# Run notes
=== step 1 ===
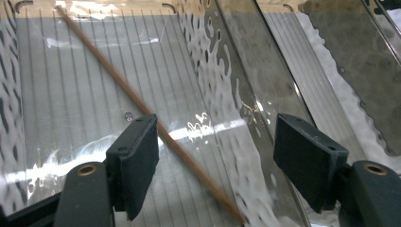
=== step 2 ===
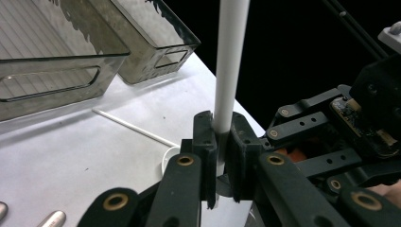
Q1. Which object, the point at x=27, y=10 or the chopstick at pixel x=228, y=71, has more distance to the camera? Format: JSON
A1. {"estimate": "point at x=27, y=10"}

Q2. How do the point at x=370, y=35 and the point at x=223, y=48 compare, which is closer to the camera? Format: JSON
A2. {"estimate": "point at x=223, y=48"}

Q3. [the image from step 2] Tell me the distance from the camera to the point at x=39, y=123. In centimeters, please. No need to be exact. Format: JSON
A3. {"estimate_cm": 20}

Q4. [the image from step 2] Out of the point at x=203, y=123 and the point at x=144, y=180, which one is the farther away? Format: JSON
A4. {"estimate": "point at x=144, y=180"}

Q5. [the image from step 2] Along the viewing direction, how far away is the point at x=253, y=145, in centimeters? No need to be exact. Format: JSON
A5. {"estimate_cm": 8}

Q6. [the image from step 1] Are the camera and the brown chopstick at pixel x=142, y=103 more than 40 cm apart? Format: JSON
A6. {"estimate": false}

